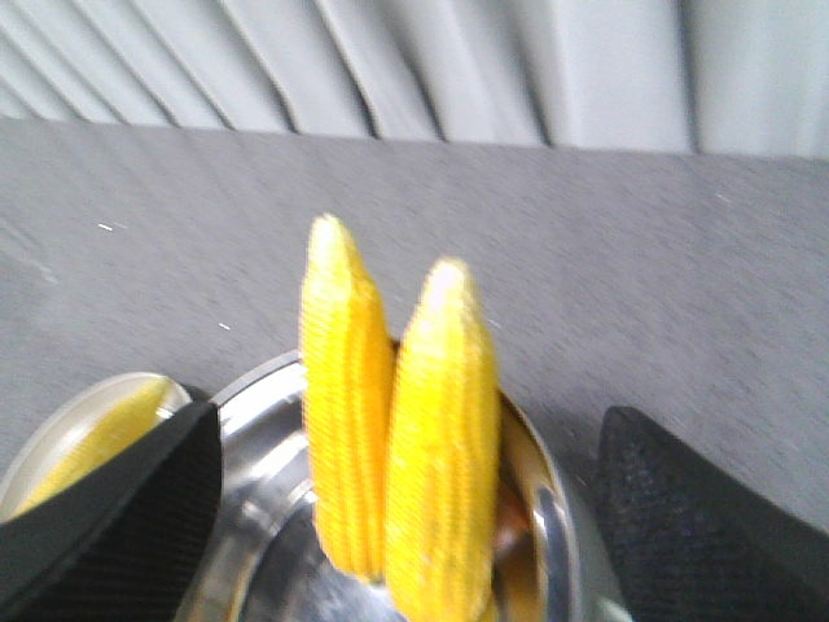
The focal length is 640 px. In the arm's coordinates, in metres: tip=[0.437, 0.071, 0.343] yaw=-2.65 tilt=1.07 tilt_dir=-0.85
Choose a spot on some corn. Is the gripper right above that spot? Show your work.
Corn: pixel (346, 344)
Spot straight below the gripper: (557, 615)
Offset right in the picture ≈ -0.077 m
Offset up in the picture ≈ 0.111 m
Picture right, in the arm's axes = (cos(yaw), sin(yaw)) = (cos(-2.65), sin(-2.65)) = (-0.882, -0.472)
Picture up, in the arm's axes = (-sin(yaw), cos(yaw)) = (0.472, -0.882)
Move = offset right × picture right + offset up × picture up = -0.077 × (-0.882, -0.472) + 0.111 × (0.472, -0.882) = (0.120, -0.062) m
New position = tip + move = (0.437, 0.071) + (0.120, -0.062) = (0.557, 0.009) m
Distance to move = √(0.120² + (-0.062)²) = 0.135 m
Lined up (within 0.02 m)? 0.135 ≥ 0.02, so no
